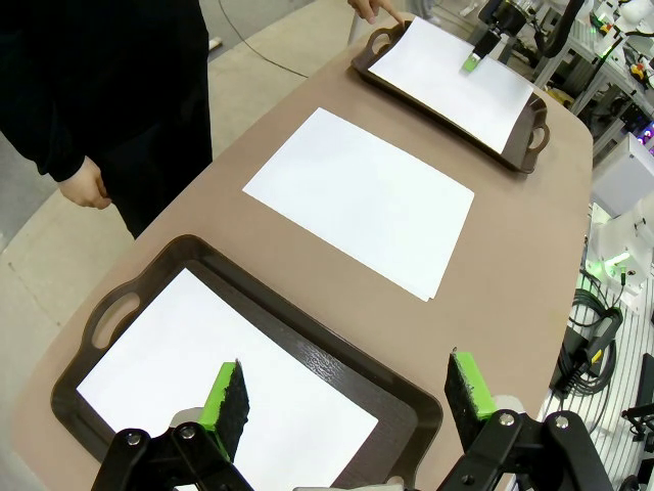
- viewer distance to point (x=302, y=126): 570 millimeters
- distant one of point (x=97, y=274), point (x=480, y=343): point (x=97, y=274)
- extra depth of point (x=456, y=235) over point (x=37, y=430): 211 millimeters
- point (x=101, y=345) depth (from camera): 379 millimeters
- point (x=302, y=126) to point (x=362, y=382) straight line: 394 millimeters
